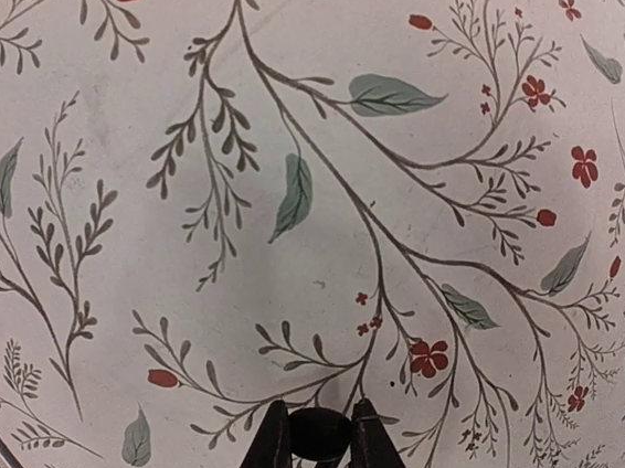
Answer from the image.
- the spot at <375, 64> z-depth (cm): 10.9
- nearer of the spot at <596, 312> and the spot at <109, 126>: spot at <109, 126>
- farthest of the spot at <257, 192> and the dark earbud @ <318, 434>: spot at <257, 192>
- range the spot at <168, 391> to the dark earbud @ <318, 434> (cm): 6.4
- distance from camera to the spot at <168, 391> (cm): 11.6
